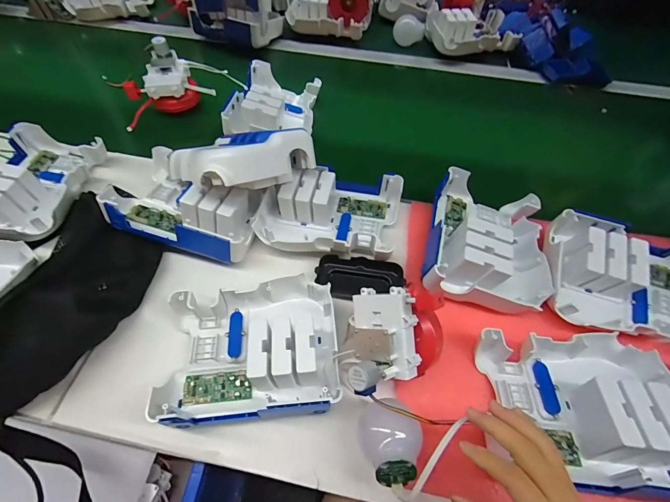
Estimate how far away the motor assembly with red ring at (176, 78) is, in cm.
59.0
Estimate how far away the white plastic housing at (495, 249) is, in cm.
42.1
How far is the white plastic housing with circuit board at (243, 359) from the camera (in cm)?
35.4
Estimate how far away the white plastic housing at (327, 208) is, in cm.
45.7
